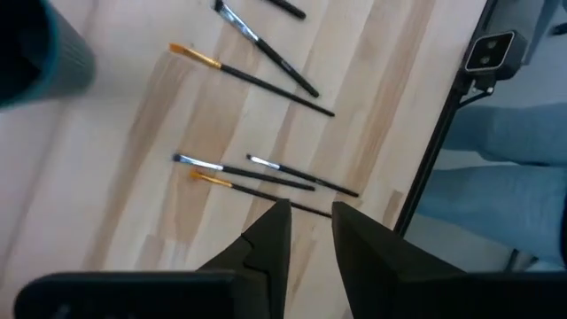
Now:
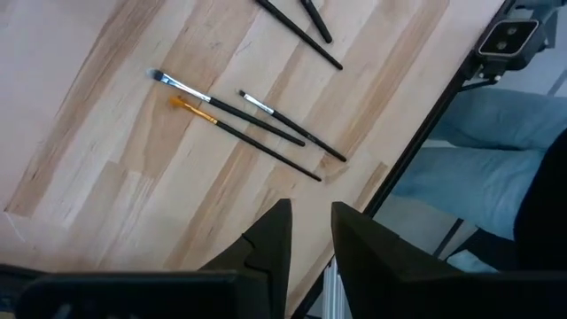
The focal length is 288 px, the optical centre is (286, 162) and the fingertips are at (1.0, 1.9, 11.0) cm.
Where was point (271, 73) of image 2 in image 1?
[271, 134]
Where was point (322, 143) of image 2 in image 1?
[332, 185]
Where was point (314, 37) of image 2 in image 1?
[302, 96]
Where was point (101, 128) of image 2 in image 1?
[138, 208]
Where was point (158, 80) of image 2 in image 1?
[178, 161]
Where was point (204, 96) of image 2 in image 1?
[217, 166]
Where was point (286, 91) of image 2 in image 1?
[287, 146]
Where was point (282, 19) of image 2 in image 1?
[270, 88]
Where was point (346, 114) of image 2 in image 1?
[348, 154]
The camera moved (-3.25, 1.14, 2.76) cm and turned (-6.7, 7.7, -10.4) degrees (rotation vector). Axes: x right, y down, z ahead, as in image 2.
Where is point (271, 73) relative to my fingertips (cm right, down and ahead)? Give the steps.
In image 1: (271, 134)
Lens distortion: small
Corrected for the turn = (271, 134) rotated by (6.7, -7.7, 10.4) degrees = (240, 93)
Parallax in x = 240 − 271 = -31 px
Pixels from centre = 240 − 286 = -46 px
Depth = (focal length × move right − pixels from centre × move ahead) / parallax = (288 × (-3.25) − (-46) × 2.76) / (-31) = (-936 − (-126.96)) / (-31) = -809.04 / (-31) = 26.1 cm
Right of the camera = (x − centre x) × depth / focal length = (271 − 286) × 26.1 / 288 = -1.4 cm
Down from the camera = (y − centre y) × depth / focal length = (73 − 162) × 26.1 / 288 = -8.1 cm
Offset = (right, down, depth) − fingertips = (-1.4, -8.1, 26.1) − (1.0, 1.9, 11.0) = (-2.4, -10.0, 15.1) cm
Is that point where the fingertips would close? no
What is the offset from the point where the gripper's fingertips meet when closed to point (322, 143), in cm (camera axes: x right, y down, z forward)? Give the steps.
In image 1: (332, 185)
Lens distortion: small
Corrected for the turn = (332, 185) rotated by (6.7, -7.7, 10.4) degrees = (291, 156)
Parallax in x = 291 − 322 = -31 px
Pixels from centre = 291 − 286 = 5 px
Depth = (focal length × move right − pixels from centre × move ahead) / parallax = (288 × (-3.25) − 5 × 2.76) / (-31) = (-936 − 13.8) / (-31) = -949.8 / (-31) = 30.6 cm
Right of the camera = (x − centre x) × depth / focal length = (322 − 286) × 30.6 / 288 = 3.8 cm
Down from the camera = (y − centre y) × depth / focal length = (143 − 162) × 30.6 / 288 = -2.0 cm
Offset = (right, down, depth) − fingertips = (3.8, -2.0, 30.6) − (1.0, 1.9, 11.0) = (2.8, -3.9, 19.6) cm
Is that point where the fingertips would close? no
